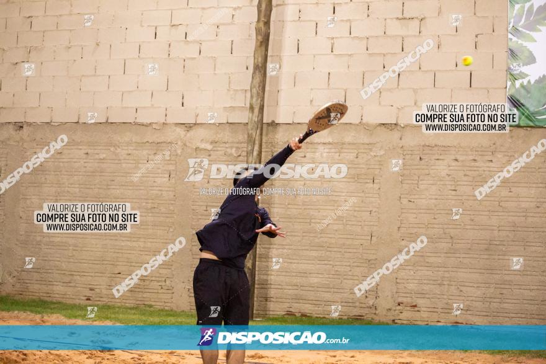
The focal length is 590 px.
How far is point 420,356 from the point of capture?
798 centimetres

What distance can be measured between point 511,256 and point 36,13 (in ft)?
34.2

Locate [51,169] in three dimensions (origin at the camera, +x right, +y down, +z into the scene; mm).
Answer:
(-4516, -253, 11961)

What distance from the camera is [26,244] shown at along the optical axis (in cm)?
1191

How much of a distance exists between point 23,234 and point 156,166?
317cm

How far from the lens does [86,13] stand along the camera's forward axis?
12.0m

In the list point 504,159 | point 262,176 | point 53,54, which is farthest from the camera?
point 53,54

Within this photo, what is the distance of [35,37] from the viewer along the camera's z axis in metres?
12.2

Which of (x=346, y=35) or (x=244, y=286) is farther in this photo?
(x=346, y=35)

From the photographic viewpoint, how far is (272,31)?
434 inches

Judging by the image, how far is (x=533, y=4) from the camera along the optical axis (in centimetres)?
990

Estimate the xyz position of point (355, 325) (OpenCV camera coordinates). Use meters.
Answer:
(1.42, 2.45, 10.01)

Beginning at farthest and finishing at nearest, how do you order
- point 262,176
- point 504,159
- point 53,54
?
point 53,54
point 504,159
point 262,176

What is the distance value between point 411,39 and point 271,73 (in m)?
2.60

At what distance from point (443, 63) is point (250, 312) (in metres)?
5.53

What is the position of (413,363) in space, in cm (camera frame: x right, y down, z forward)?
(183, 236, 762)

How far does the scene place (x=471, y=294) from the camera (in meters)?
9.83

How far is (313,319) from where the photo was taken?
10305mm

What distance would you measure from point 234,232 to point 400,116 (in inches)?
218

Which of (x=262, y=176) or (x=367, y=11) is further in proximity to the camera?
(x=367, y=11)

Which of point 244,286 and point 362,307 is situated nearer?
point 244,286

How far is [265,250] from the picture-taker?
10.8 metres

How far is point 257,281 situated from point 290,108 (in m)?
3.24
